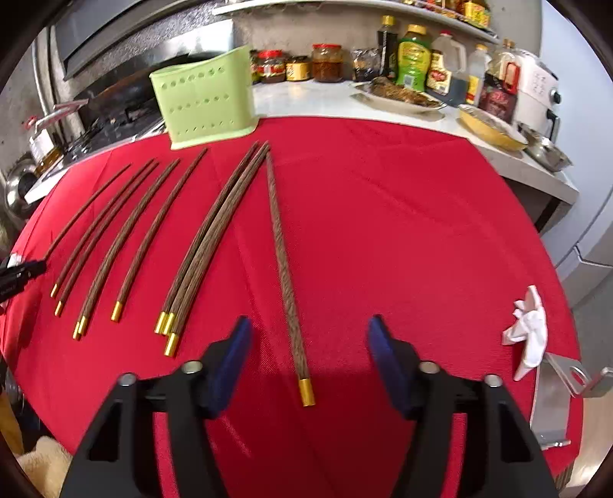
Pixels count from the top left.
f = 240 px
farther from lens, the holder seen at (x=203, y=95) or the point at (x=351, y=397) = The holder seen at (x=203, y=95).
the point at (x=227, y=316) depth = 6 inches.
the point at (x=443, y=112) z-depth = 17 inches.
